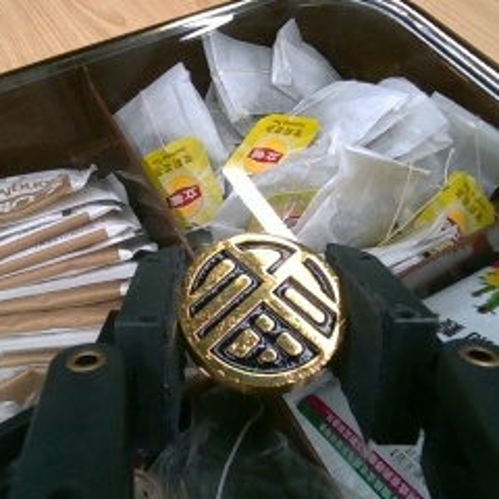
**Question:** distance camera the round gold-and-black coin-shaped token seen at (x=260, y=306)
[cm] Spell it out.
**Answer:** eight centimetres

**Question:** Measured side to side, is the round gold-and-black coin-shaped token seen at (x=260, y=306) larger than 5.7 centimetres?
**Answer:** no

